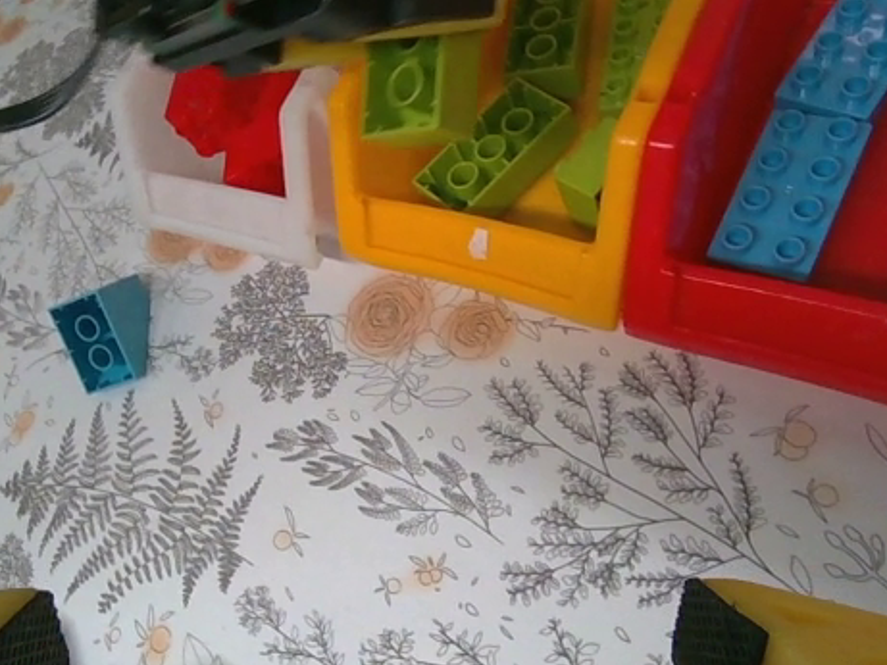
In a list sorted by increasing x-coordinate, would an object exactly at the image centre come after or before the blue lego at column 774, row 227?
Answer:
Before
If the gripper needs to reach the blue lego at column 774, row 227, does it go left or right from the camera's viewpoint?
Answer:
Right
